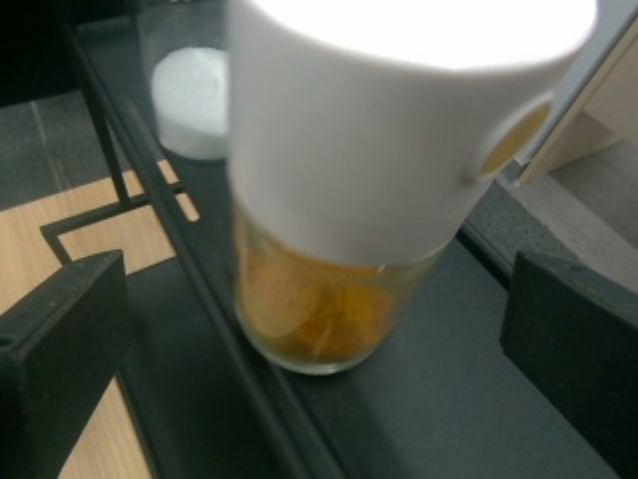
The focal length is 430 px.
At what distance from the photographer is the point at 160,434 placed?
405 mm

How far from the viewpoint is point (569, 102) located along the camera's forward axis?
1.629m

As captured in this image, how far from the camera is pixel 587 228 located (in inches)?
67.41

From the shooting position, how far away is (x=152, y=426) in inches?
16.08

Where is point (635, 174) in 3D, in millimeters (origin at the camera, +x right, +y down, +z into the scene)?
(1314, -271, 1940)

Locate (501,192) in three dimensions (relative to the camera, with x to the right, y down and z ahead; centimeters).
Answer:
(70.9, -18.4, 177.3)

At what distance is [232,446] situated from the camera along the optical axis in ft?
1.348

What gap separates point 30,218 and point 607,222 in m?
1.902

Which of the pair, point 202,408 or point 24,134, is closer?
point 202,408

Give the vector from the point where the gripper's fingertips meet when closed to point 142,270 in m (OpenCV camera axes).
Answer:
(-0.210, 0.031, 0.391)

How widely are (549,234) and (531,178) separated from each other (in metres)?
0.284

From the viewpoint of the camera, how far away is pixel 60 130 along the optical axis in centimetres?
142.5

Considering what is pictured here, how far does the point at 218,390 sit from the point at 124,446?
102 mm

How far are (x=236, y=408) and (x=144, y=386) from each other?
0.318 ft

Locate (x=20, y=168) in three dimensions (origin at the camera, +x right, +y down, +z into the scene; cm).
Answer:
(-96.2, -22.9, 130.5)

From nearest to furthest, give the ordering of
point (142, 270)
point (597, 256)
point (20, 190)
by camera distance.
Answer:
point (142, 270), point (20, 190), point (597, 256)

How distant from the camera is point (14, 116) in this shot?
1.433 metres

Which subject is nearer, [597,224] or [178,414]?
[178,414]

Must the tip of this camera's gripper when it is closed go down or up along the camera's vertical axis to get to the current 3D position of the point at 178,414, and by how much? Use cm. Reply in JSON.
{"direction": "down", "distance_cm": 16.8}

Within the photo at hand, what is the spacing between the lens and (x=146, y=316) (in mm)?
473

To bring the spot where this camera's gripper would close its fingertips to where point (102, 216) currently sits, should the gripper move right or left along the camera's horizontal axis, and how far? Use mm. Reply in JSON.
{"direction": "left", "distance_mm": 270}

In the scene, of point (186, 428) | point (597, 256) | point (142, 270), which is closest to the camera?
point (186, 428)

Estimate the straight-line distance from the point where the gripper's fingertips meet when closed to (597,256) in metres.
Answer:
1.813

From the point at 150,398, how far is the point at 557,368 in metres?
0.422

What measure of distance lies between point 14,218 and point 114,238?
0.473ft

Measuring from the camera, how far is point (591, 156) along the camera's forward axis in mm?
1985
